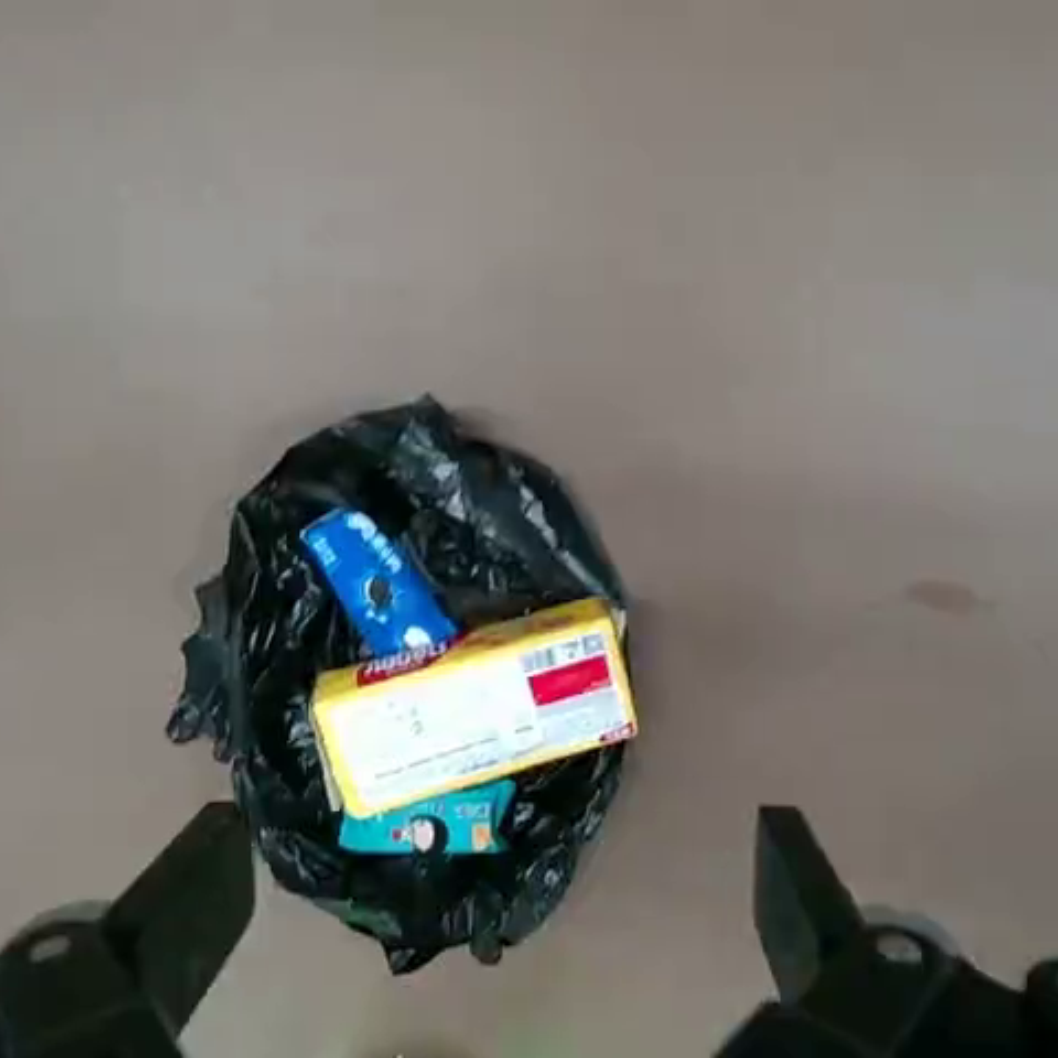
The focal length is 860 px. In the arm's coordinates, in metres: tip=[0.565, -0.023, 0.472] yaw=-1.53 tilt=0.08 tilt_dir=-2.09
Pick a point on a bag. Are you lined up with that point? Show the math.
Bag: at (490, 523)
Spot straight below the gripper: (509, 514)
Error right in the image ≈ -0.013 m
Error up in the image ≈ -0.003 m
Image right, in the arm's axes = (cos(yaw), sin(yaw)) = (cos(-1.53), sin(-1.53)) = (0.041, -0.999)
Image up, in the arm's axes = (-sin(yaw), cos(yaw)) = (0.999, 0.041)
Move = error right · image right + error up · image up = -0.013 · (0.041, -0.999) + (-0.003) · (0.999, 0.041) = (-0.004, 0.013) m
Goal = tip + move = (0.565, -0.023) + (-0.004, 0.013) = (0.561, -0.010) m
Distance to move = √((-0.004)² + 0.013²) = 0.014 m
Lined up (within 0.02 m)? 0.014 < 0.02, so yes
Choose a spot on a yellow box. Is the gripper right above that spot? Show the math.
Yellow box: at (426, 721)
Spot straight below the gripper: (509, 514)
Error right in the image ≈ -0.056 m
Error up in the image ≈ -0.133 m
Image right, in the arm's axes = (cos(yaw), sin(yaw)) = (cos(-1.53), sin(-1.53)) = (0.041, -0.999)
Image up, in the arm's axes = (-sin(yaw), cos(yaw)) = (0.999, 0.041)
Move = error right · image right + error up · image up = -0.056 · (0.041, -0.999) + (-0.133) · (0.999, 0.041) = (-0.135, 0.050) m
Goal = tip + move = (0.565, -0.023) + (-0.135, 0.050) = (0.430, 0.027) m
Distance to move = √((-0.135)² + 0.050²) = 0.144 m
Lined up (within 0.02 m)? 0.144 ≥ 0.02, so no
